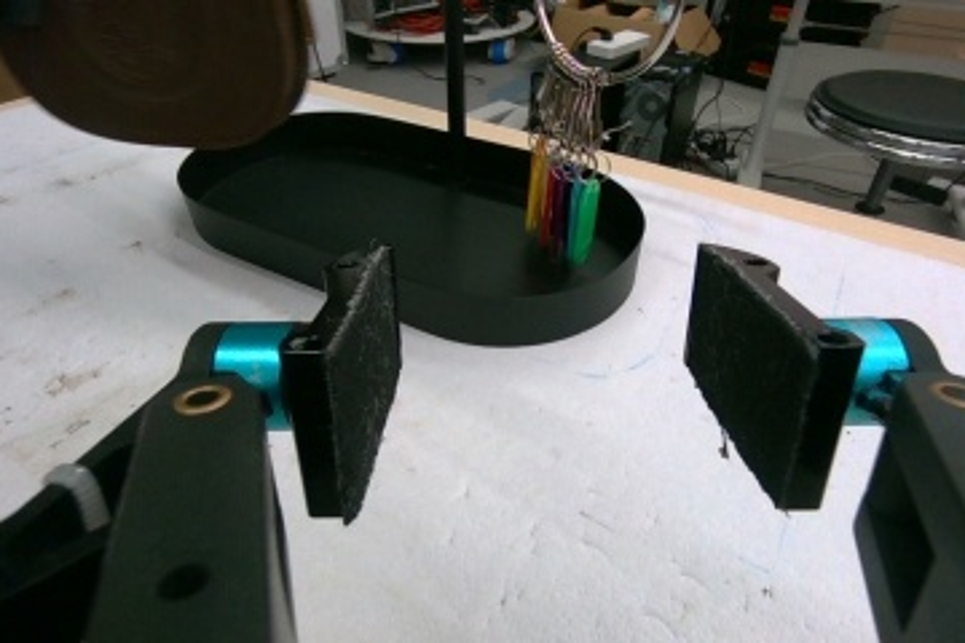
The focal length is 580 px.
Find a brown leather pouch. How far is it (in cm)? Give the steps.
Location: (156, 73)
Endpoints: (14, 73), (306, 73)
Span in the image = 306 - 14 = 292 px
Physical span ≈ 10.4 cm
Depth = focal length × physical span / span in the image = 580 × 10.4 / 292 = 20.7 cm
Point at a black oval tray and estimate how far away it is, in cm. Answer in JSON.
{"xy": [347, 180], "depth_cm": 40.8}
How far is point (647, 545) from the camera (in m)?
0.201
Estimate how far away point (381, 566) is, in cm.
19.4
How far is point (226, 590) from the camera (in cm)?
4.8
